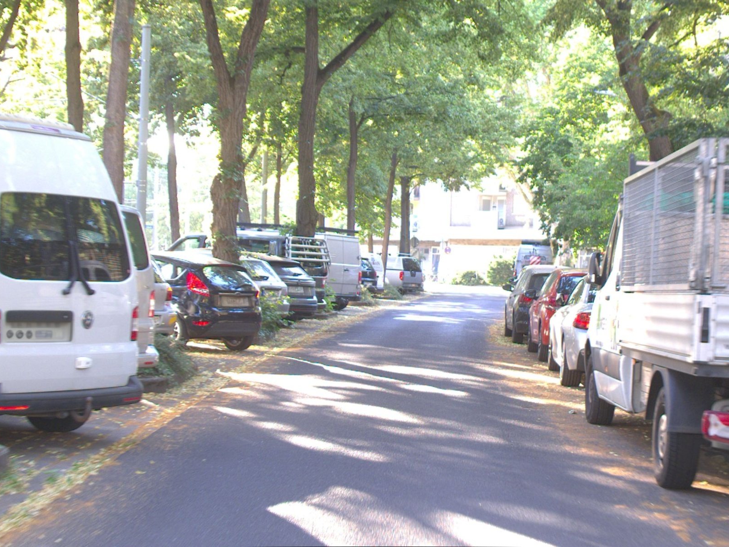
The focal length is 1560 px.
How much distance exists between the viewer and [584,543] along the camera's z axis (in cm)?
840

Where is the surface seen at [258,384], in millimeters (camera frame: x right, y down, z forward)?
(-1260, 1301, 18482)

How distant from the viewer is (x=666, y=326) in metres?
10.7

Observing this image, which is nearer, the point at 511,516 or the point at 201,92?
the point at 511,516

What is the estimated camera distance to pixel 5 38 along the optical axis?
32.3m

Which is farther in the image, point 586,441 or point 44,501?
point 586,441

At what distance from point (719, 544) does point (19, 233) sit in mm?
5471

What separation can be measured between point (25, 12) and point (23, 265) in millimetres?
20519

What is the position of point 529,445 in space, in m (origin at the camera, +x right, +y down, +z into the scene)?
(1.37, 1.42, 12.97)

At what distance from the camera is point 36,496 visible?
964 centimetres

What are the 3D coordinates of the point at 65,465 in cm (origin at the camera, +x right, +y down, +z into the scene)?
(-211, 134, 1101)

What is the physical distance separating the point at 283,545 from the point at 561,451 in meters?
5.06

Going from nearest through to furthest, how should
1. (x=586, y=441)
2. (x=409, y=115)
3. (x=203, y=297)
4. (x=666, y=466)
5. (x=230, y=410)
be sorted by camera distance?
(x=666, y=466)
(x=586, y=441)
(x=230, y=410)
(x=203, y=297)
(x=409, y=115)

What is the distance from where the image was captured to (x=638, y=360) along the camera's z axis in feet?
41.6

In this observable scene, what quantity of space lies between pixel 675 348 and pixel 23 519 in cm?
416

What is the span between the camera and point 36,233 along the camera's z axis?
11511 millimetres

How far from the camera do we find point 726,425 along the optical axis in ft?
30.3

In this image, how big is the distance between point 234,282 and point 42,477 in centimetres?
1341

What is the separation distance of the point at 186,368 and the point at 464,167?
182ft

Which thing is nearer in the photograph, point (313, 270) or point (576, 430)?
point (576, 430)

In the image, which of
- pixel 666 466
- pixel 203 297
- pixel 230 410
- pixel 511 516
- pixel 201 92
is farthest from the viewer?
pixel 201 92

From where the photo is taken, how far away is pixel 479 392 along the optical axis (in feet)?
59.2

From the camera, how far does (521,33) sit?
41118 mm
